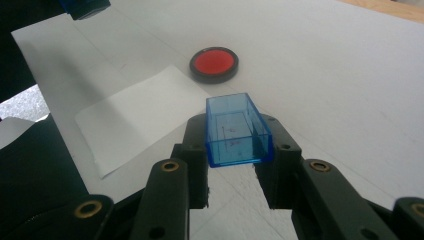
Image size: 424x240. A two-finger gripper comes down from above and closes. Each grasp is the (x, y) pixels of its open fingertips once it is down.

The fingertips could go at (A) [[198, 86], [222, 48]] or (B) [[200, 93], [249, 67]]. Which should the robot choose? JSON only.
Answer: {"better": "A", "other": "slips"}

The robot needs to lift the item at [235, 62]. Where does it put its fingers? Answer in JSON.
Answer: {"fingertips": [[183, 70], [246, 63]]}

